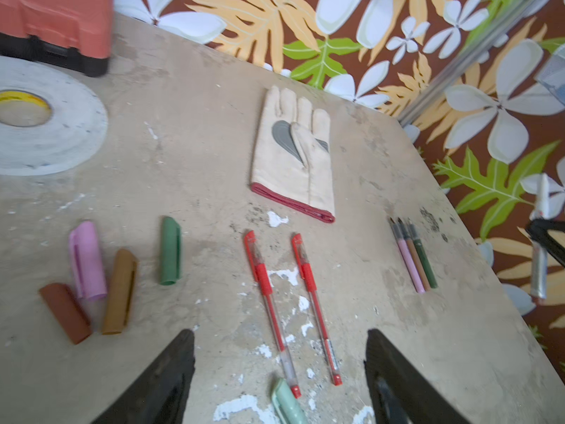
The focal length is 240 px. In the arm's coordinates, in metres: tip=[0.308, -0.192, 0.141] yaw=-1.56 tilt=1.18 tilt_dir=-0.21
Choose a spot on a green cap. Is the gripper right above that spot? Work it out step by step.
Green cap: at (170, 255)
Going straight down, the gripper lands at: (200, 376)
Offset right in the picture ≈ -0.044 m
Offset up in the picture ≈ 0.079 m
Picture right, in the arm's axes = (cos(yaw), sin(yaw)) = (cos(-1.56), sin(-1.56)) = (0.011, -1.000)
Picture up, in the arm's axes = (-sin(yaw), cos(yaw)) = (1.000, 0.011)
Move = offset right · picture right + offset up · picture up = -0.044 · (0.011, -1.000) + 0.079 · (1.000, 0.011) = (0.079, 0.045) m
New position = tip + move = (0.308, -0.192) + (0.079, 0.045) = (0.387, -0.147) m
Length of the move = √(0.079² + 0.045²) = 0.091 m
Lined up (within 0.02 m)? 0.091 ≥ 0.02, so no
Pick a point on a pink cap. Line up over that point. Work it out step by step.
Pink cap: at (87, 260)
Going straight down, the gripper lands at: (200, 376)
Offset right in the picture ≈ -0.097 m
Offset up in the picture ≈ 0.063 m
Picture right, in the arm's axes = (cos(yaw), sin(yaw)) = (cos(-1.56), sin(-1.56)) = (0.011, -1.000)
Picture up, in the arm's axes = (-sin(yaw), cos(yaw)) = (1.000, 0.011)
Move = offset right · picture right + offset up · picture up = -0.097 · (0.011, -1.000) + 0.063 · (1.000, 0.011) = (0.062, 0.098) m
New position = tip + move = (0.308, -0.192) + (0.062, 0.098) = (0.370, -0.094) m
Length of the move = √(0.062² + 0.098²) = 0.116 m
Already lined up (within 0.02 m)? 0.116 ≥ 0.02, so no
